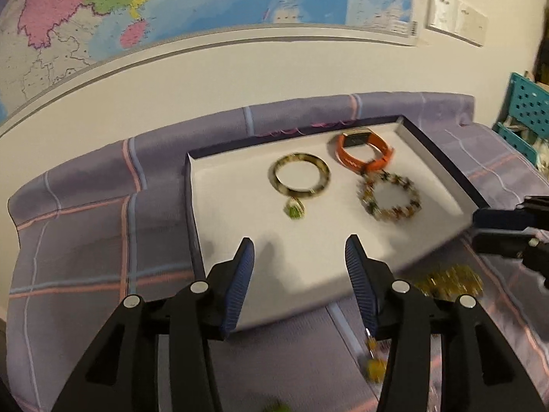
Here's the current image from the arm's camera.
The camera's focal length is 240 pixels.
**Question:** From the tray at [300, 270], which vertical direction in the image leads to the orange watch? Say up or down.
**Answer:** Up.

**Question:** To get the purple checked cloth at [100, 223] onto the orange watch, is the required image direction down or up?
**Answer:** Up.

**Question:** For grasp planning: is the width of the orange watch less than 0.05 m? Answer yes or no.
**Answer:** No.

